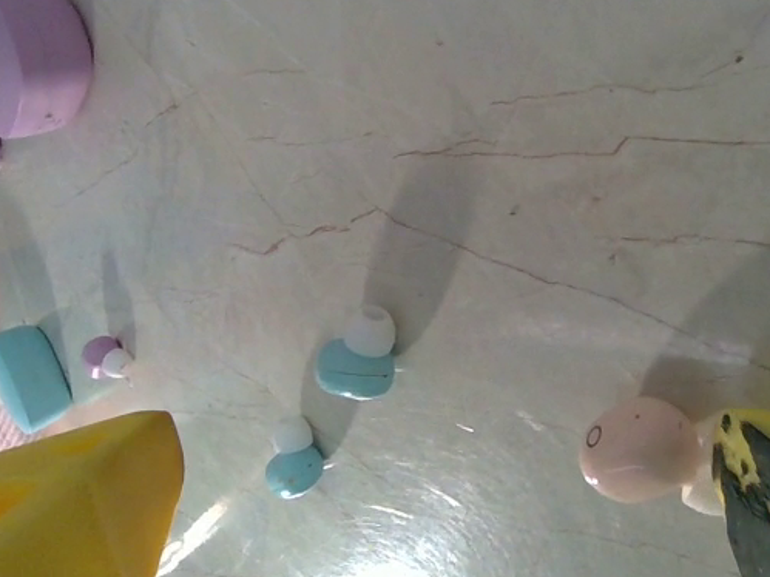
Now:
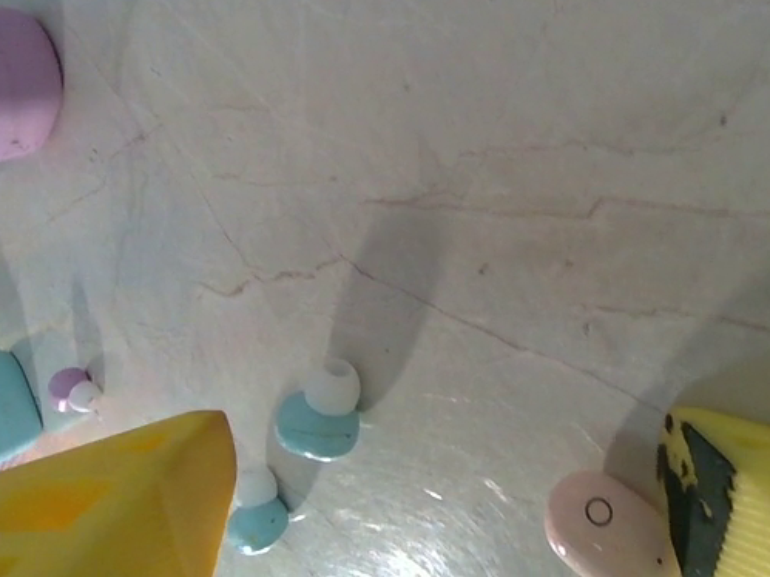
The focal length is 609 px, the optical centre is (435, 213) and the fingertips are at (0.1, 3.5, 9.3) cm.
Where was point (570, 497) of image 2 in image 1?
[599, 414]
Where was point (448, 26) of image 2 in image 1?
out of view
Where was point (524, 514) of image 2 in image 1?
[554, 439]
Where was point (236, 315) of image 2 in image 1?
[271, 272]
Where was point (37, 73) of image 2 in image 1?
[69, 47]
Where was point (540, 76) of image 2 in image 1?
[569, 25]
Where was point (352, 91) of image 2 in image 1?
[386, 50]
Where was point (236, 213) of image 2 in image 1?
[271, 174]
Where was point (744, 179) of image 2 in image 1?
[759, 111]
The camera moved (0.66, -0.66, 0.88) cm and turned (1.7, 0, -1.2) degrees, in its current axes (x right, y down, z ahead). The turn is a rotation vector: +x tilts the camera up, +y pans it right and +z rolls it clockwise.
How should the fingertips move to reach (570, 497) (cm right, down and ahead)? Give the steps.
Same point in image 1: (599, 414)
Lens distortion: small
Without the rotation = (599, 414) rotated by (-1.7, 0, 1.2) degrees = (596, 438)
Parallax in y = 438 - 497 = -59 px
Pixels from centre = 438 - 213 = 225 px
Depth = (focal length × move down - pixels from centre × move ahead) / parallax = (609 × (-0.66) - 225 × 0.88) / (-59) = (-401.94 - 198) / (-59) = -599.94 / (-59) = 10.2 cm
Right of the camera = (x - centre x) × depth / focal length = (570 - 435) × 10.2 / 609 = 2.3 cm
Down from the camera = (y - centre y) × depth / focal length = (497 - 213) × 10.2 / 609 = 4.8 cm
Offset = (right, down, depth) - fingertips = (2.3, 4.8, 10.2) - (0.1, 3.5, 9.3) = (2.2, 1.3, 0.9) cm
Is that point where the fingertips would close? maybe
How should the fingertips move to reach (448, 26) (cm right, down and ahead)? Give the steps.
Same point in image 1: out of view, so can't triangulate
Depth ≈ 9.8 cm
Right of the camera = (x - centre x) × depth / focal length = (448 - 435) × 9.8 / 609 = 0.2 cm
Down from the camera = (y - centre y) × depth / focal length = (26 - 213) × 9.8 / 609 = -3.0 cm
Offset = (right, down, depth) - fingertips = (0.2, -3.0, 9.8) - (0.1, 3.5, 9.3) = (0.1, -6.5, 0.5) cm
Is that point where the fingertips would close? no
